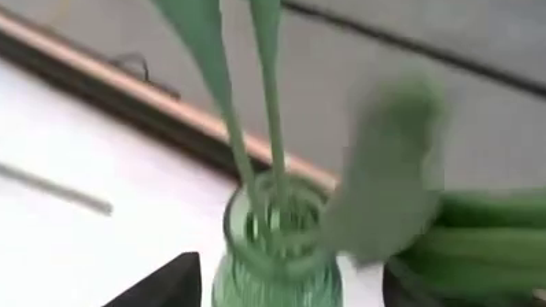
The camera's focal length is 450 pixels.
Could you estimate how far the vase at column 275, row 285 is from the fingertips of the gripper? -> Approximately 103 mm
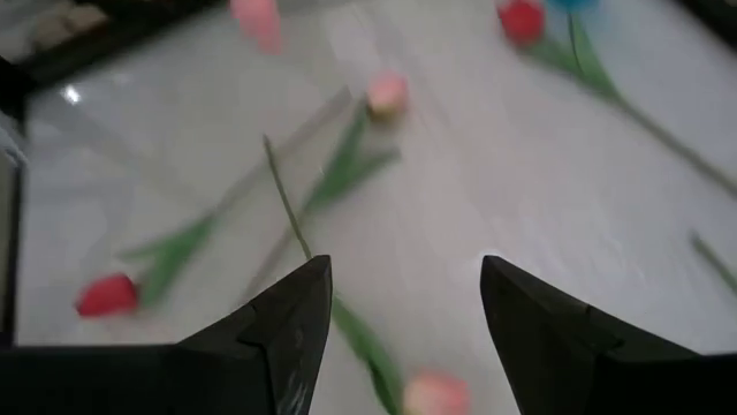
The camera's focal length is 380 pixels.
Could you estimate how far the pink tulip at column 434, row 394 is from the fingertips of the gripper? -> Approximately 171 mm
